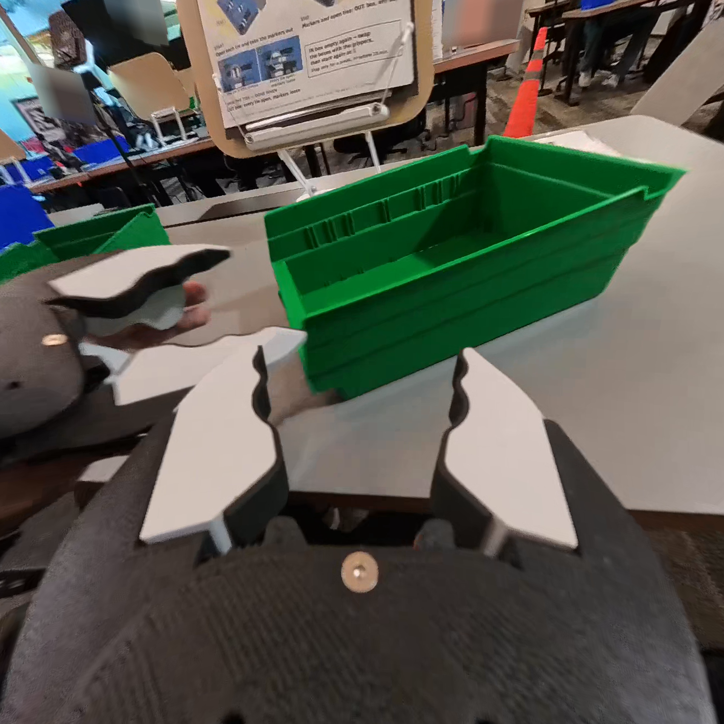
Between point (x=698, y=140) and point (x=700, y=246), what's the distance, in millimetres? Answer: 328 mm or so.
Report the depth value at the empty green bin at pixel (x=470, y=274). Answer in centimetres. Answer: About 20 cm.
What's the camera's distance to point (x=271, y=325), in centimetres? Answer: Its depth is about 36 cm.
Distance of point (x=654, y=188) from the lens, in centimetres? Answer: Roughly 22 cm from the viewpoint.
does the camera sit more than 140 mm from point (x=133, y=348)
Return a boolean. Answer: True
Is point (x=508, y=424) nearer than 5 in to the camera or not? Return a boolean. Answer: True
